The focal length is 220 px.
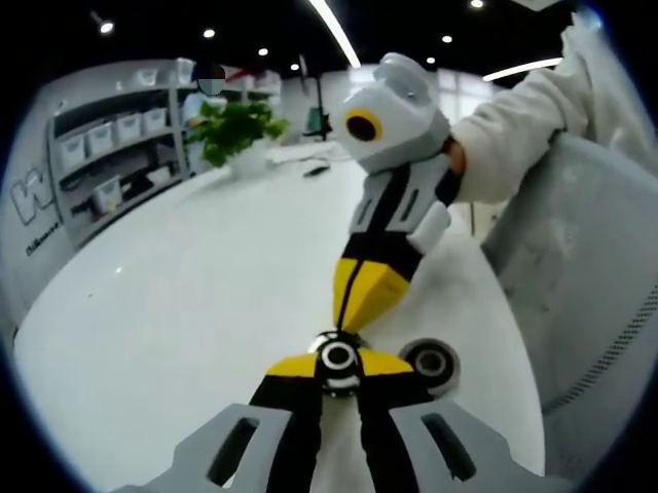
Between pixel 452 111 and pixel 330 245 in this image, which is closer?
pixel 330 245

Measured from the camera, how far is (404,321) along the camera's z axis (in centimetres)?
16.2

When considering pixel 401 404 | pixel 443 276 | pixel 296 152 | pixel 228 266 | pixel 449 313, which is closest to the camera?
pixel 401 404

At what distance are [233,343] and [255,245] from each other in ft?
0.506

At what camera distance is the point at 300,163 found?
799 millimetres

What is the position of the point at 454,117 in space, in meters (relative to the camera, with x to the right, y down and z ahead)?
(2.568, -2.835, 3.441)

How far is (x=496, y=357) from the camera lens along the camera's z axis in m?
0.116

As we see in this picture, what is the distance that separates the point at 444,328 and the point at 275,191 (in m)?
0.460

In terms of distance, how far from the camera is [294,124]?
3905 mm

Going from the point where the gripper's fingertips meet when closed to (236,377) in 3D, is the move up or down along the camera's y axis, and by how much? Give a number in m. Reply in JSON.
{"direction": "down", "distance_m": 0.031}

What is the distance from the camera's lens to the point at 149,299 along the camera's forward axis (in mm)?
194

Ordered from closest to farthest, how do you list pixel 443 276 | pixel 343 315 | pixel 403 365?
pixel 403 365 < pixel 343 315 < pixel 443 276

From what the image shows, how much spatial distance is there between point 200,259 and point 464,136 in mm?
342

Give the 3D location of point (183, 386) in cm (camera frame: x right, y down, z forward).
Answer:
(-11.4, 10.3, 11.3)

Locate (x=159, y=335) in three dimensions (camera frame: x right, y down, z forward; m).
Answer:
(-0.170, 0.082, 0.152)

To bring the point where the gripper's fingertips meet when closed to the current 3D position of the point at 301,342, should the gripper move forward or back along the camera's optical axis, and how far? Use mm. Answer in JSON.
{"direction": "forward", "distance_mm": 38}

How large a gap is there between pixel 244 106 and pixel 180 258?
58.2 centimetres

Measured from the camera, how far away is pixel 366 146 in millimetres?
148

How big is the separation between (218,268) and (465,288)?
0.276 meters

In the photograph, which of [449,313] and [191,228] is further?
[191,228]

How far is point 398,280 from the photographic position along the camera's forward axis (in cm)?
12.3

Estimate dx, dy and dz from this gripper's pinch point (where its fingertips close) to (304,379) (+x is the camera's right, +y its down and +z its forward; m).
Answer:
(-0.016, -0.004, -0.034)

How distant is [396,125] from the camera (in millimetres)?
121

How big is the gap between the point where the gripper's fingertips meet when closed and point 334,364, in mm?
8

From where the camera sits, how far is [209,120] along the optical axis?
557 millimetres

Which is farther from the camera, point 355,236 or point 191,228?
point 191,228

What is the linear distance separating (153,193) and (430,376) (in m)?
2.657
